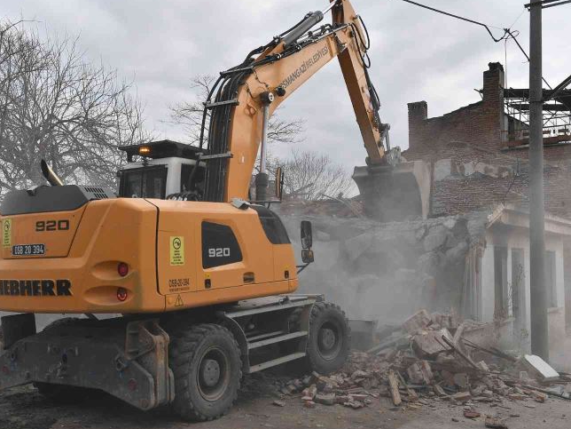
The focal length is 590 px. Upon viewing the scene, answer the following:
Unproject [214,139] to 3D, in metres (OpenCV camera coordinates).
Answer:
(-0.92, -0.96, 7.63)

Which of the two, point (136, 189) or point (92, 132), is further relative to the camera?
point (92, 132)

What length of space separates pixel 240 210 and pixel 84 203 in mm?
1864

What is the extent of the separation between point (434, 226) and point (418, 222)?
42 cm

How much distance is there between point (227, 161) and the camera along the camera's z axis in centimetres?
746

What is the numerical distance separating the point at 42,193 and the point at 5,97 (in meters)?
7.95

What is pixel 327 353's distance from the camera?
8.72 metres

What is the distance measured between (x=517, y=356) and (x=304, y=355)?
542 cm

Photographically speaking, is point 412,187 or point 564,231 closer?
point 412,187

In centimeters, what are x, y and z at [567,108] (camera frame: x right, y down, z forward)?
(1200, -450, 2526)

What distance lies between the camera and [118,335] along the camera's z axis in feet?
20.2

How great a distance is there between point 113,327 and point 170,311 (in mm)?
830

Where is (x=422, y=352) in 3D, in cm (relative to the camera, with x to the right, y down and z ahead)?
(201, 202, 872)

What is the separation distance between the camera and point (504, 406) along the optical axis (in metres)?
7.96

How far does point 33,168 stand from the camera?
42.0ft

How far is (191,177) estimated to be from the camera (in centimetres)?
749

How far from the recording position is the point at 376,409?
7.44 meters

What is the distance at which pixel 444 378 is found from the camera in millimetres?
8555

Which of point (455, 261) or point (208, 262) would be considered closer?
point (208, 262)

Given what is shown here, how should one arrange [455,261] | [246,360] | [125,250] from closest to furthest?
[125,250] < [246,360] < [455,261]

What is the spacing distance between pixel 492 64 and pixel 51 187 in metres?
22.4

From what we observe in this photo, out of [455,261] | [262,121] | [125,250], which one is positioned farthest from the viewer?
[455,261]

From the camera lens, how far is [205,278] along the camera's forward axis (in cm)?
627
